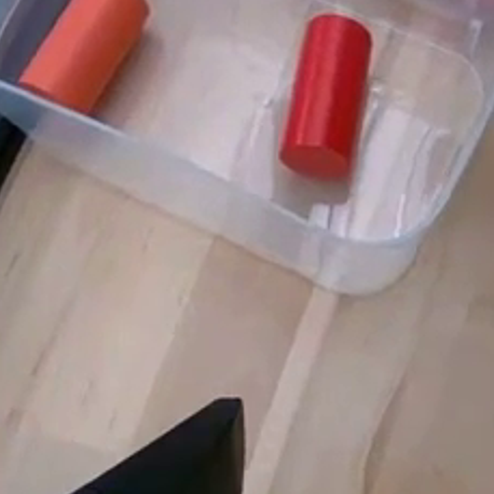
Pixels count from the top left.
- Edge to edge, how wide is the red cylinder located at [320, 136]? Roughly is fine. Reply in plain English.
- 3 centimeters wide.
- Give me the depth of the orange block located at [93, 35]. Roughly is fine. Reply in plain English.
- It's about 29 centimeters away.
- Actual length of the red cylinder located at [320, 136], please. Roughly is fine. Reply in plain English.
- I'd guess 6 centimeters.
